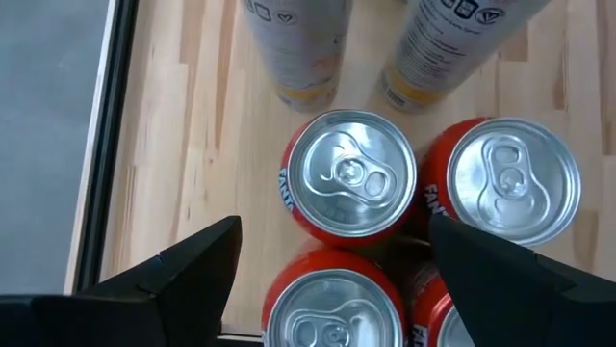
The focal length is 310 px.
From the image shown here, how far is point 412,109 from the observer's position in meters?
0.243

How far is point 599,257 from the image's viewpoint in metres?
0.376

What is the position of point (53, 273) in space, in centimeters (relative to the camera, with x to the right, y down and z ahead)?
(-103.9, 39.3, 124.9)

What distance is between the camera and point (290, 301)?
125 mm

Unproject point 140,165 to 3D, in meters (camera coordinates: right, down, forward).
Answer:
(-0.225, -0.014, 0.411)

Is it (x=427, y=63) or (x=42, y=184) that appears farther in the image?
(x=42, y=184)

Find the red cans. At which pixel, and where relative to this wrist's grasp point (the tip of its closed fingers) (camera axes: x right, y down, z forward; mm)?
[348,175], offset (6, -19, 20)

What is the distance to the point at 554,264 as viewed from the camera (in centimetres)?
6.9

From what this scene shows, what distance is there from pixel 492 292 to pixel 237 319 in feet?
0.695

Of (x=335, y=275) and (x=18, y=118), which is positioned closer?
(x=335, y=275)

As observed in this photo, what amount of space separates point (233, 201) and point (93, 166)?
0.611 feet

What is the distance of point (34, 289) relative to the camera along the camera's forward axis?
4.077ft

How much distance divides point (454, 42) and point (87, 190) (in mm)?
436

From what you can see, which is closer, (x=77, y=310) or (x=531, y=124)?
(x=77, y=310)

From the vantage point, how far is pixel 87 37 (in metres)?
1.372

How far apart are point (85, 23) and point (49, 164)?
0.644 meters

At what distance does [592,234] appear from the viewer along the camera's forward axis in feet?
1.244

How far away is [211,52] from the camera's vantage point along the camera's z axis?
42.6 cm
